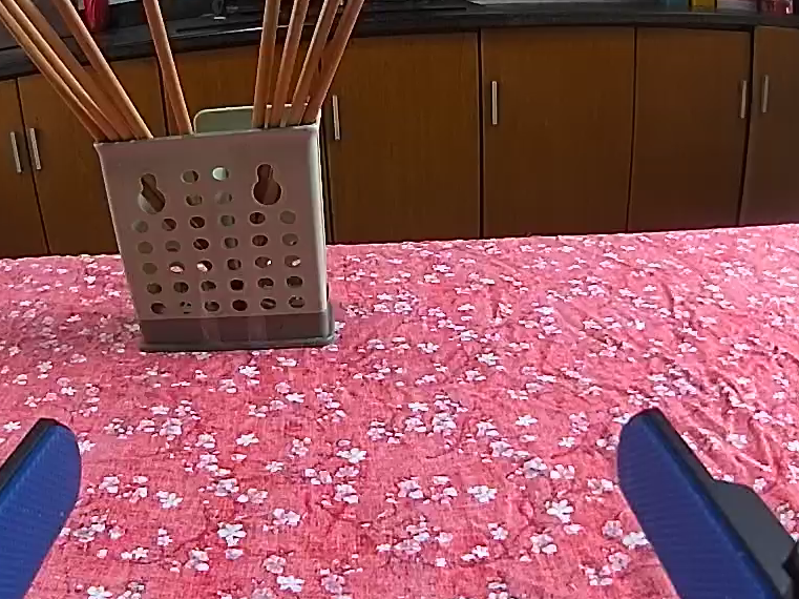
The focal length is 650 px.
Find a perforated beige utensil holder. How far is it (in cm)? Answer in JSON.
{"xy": [221, 208], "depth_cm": 37.8}
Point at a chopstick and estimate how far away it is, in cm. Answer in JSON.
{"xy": [267, 52], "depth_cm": 33.1}
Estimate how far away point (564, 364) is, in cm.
37.6
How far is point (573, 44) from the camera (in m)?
1.487
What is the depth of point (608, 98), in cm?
153.9
